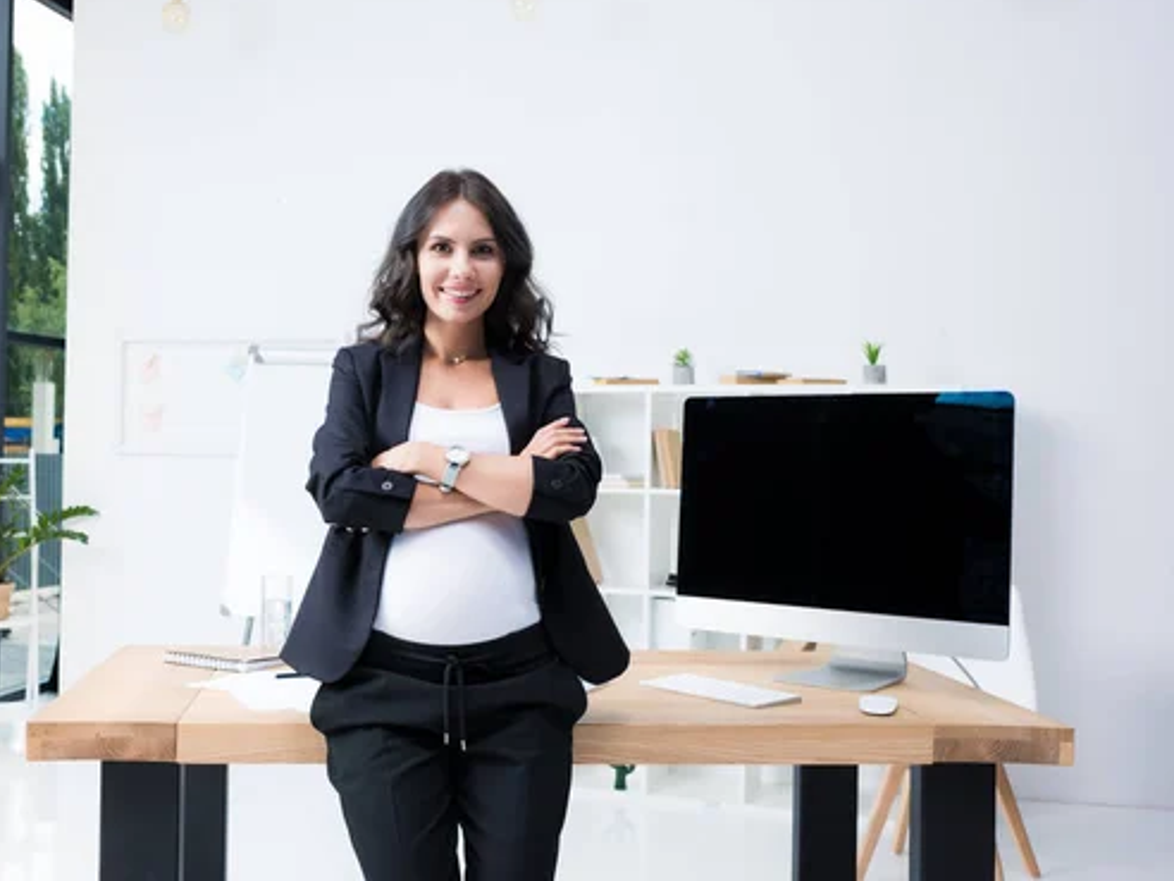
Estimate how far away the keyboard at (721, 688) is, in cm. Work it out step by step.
Endpoints: (656, 677), (788, 703)
Actual size: about 23.2 cm
Apparent size = sqrt((788 - 656)^2 + (703 - 677)^2) = 135 px
Focal length: about 1230 px
Depth = focal length * actual size / apparent size = 1230 * 23.2 / 135 = 211.4 cm
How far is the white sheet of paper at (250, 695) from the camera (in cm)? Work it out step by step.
Endpoints: (196, 684), (317, 691)
Actual size: about 20.1 cm
Apparent size = sqrt((317 - 196)^2 + (691 - 684)^2) = 121 px
Depth = focal length * actual size / apparent size = 1230 * 20.1 / 121 = 204.3 cm
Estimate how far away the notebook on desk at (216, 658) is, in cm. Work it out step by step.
Endpoints: (165, 662), (281, 658)
Actual size: about 21.4 cm
Apparent size = sqrt((281 - 165)^2 + (662 - 658)^2) = 116 px
Depth = focal length * actual size / apparent size = 1230 * 21.4 / 116 = 226.9 cm
